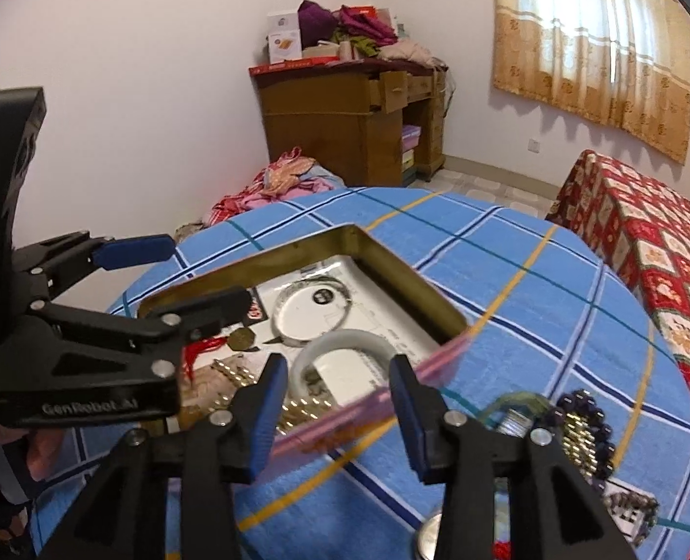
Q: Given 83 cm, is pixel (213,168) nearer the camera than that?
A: no
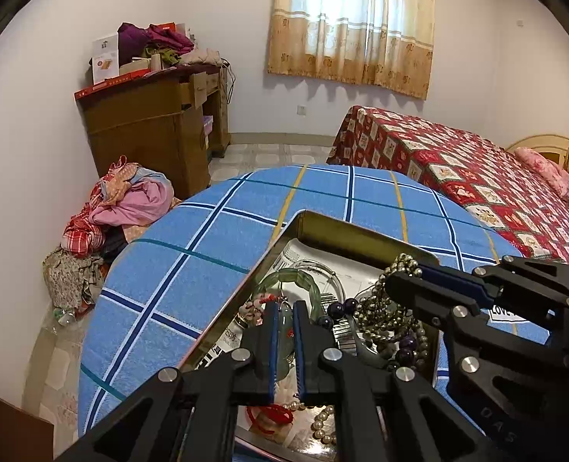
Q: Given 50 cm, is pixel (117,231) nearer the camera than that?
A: no
